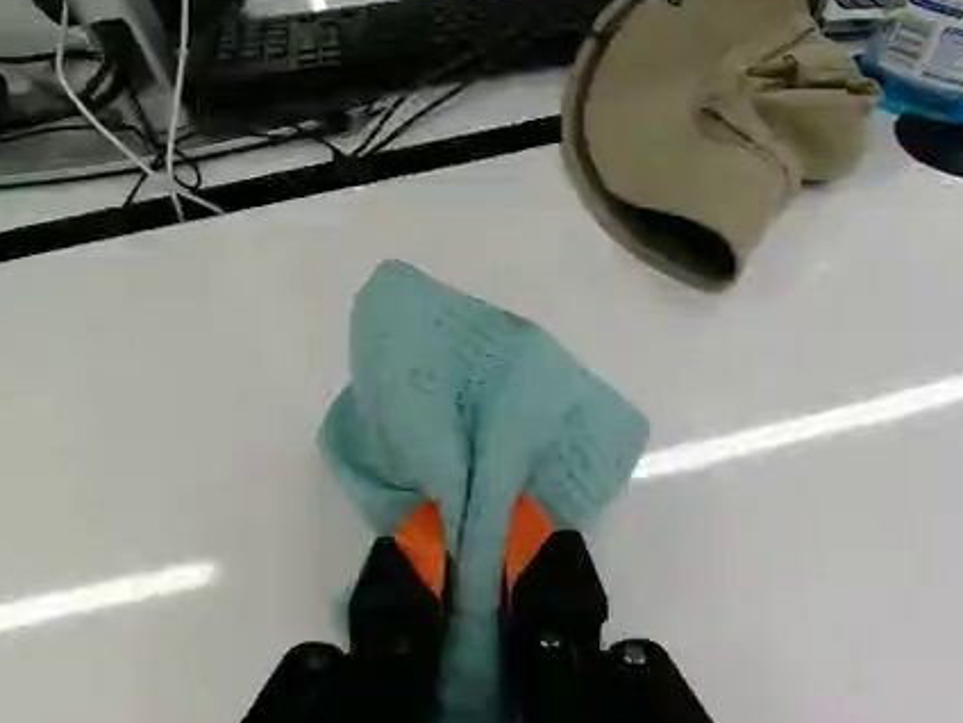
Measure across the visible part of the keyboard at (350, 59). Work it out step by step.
Actual size ≈ 31.5 cm
Opposite edges: (188, 79), (588, 32)
Apparent size = √((588 - 188)² + (79 - 32)²) = 403 px
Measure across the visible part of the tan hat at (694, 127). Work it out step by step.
Actual size ≈ 21.8 cm
Opposite edges: (580, 187), (844, 50)
Apparent size = √((844 - 580)² + (187 - 50)²) = 297 px
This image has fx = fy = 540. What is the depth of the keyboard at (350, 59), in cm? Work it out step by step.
Depth = focal length · actual size / apparent size = 540 · 31.5 / 403 = 42.2 cm
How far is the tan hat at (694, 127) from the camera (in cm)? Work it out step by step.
Depth = focal length · actual size / apparent size = 540 · 21.8 / 297 = 39.6 cm
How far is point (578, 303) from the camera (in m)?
0.332
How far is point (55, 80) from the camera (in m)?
0.470
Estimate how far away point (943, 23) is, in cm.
35.3
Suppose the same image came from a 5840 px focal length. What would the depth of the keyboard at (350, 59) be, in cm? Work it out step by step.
Depth = focal length · actual size / apparent size = 5840 · 31.5 / 403 = 456.5 cm
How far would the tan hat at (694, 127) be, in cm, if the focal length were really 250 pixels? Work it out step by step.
Depth = focal length · actual size / apparent size = 250 · 21.8 / 297 = 18.4 cm
